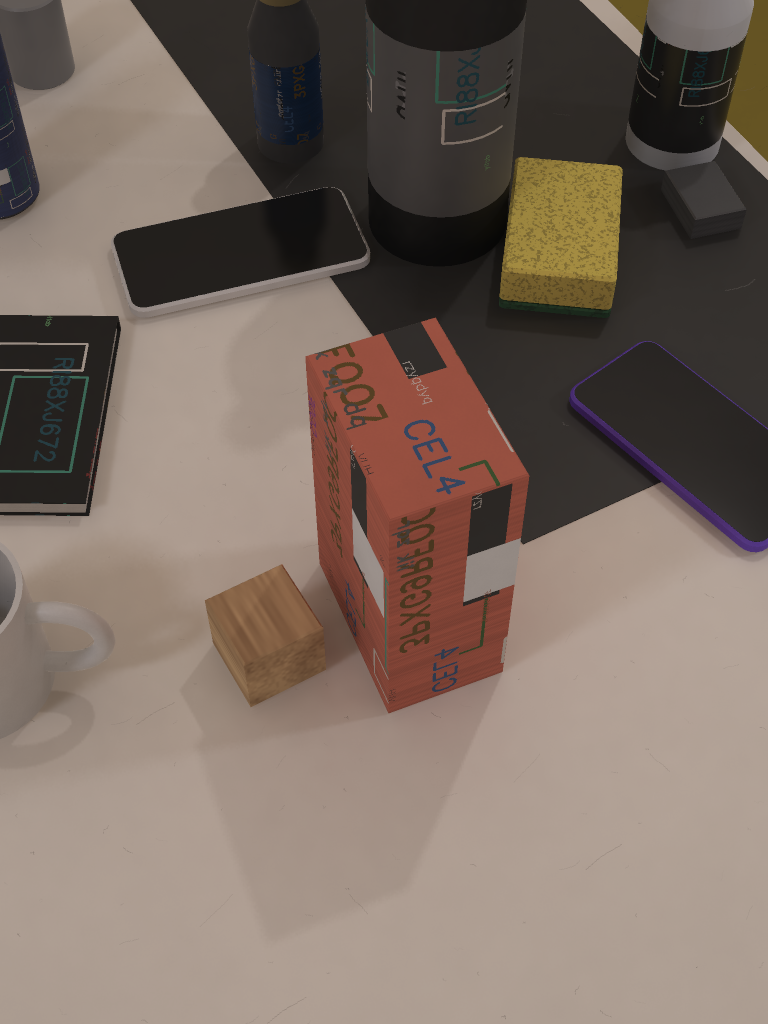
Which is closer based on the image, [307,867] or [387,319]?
[307,867]

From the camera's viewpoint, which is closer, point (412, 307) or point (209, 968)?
point (209, 968)

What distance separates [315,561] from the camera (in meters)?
0.73

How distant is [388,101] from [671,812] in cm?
41.3

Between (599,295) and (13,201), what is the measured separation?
371mm

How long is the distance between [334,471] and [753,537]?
24.4 centimetres

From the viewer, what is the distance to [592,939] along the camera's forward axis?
61.0cm

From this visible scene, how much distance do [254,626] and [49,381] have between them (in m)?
0.22

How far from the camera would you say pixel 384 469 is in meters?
0.56

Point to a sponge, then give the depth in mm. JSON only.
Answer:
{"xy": [562, 238], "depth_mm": 825}

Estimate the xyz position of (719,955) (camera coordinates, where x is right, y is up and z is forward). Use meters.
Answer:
(0.147, -0.194, 0.606)

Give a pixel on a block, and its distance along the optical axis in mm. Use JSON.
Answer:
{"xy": [266, 634], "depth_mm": 654}

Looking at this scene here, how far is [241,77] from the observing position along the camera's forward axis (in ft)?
3.18

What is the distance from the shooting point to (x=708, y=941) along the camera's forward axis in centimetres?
61.0

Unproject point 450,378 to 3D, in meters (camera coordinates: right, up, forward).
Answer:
(0.028, 0.057, 0.590)

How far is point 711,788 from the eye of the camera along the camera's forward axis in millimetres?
653

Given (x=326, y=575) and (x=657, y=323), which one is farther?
(x=657, y=323)

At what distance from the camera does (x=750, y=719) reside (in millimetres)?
674

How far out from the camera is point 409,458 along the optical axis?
0.56 m
